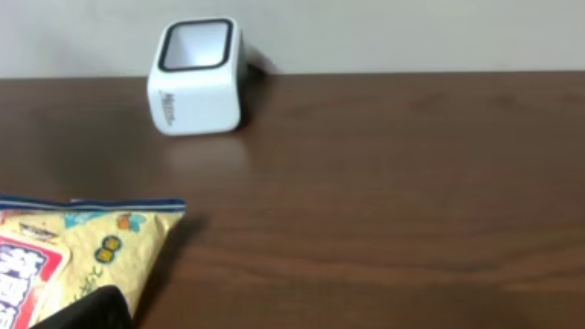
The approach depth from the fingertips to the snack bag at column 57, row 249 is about 0.180 m.
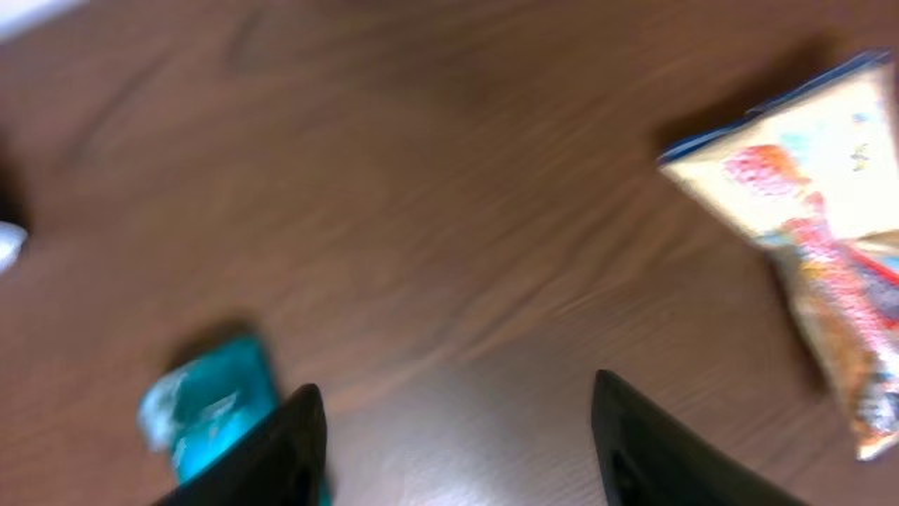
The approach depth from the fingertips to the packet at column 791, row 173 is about 0.213 m.
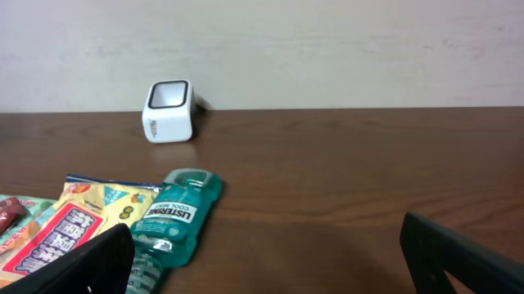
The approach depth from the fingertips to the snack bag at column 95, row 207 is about 0.171 m.
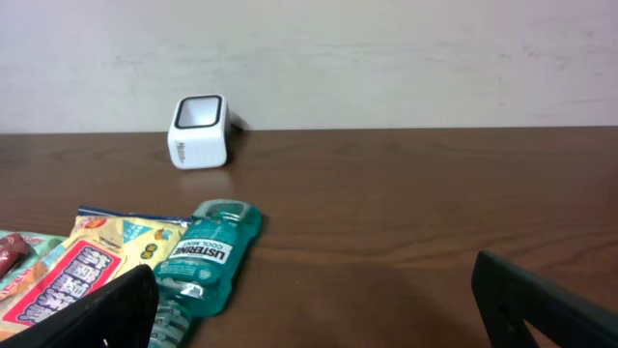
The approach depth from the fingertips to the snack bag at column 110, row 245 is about 0.170 m.
